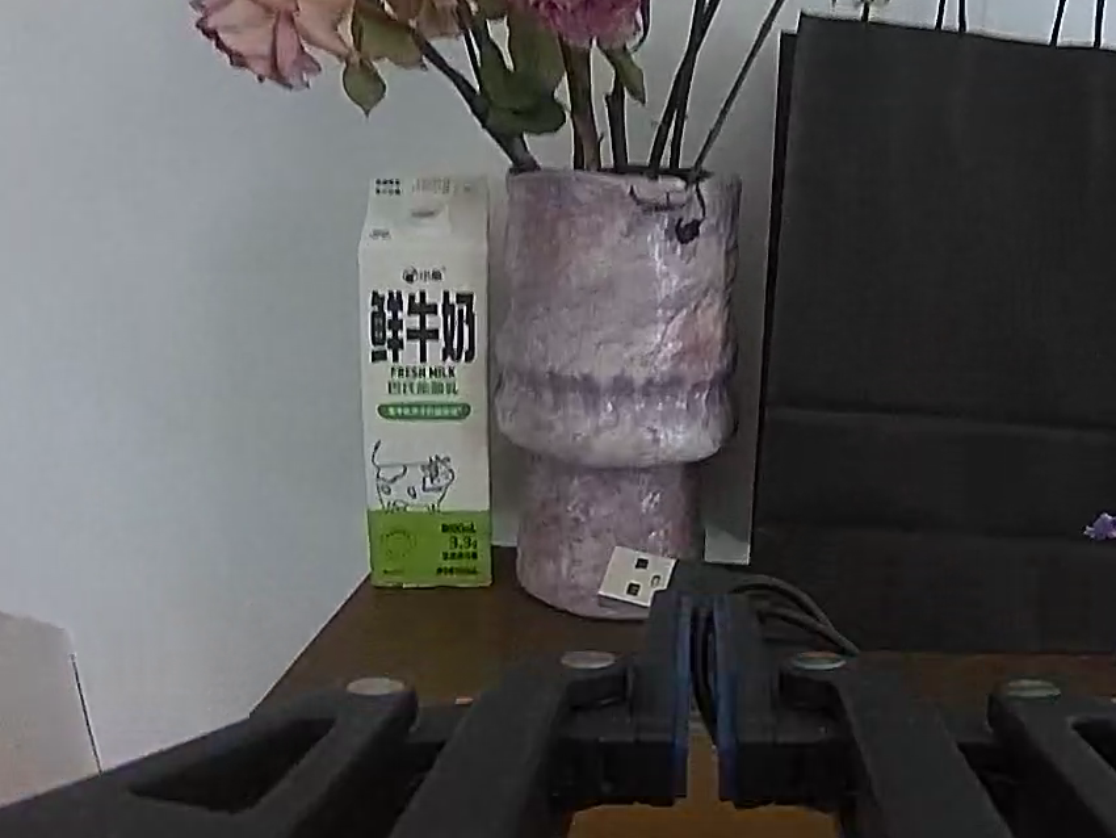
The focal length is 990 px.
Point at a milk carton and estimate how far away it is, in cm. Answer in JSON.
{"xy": [423, 246], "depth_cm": 51.4}
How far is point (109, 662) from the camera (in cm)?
71.0
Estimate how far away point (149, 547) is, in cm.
67.9
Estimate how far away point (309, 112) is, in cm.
59.6
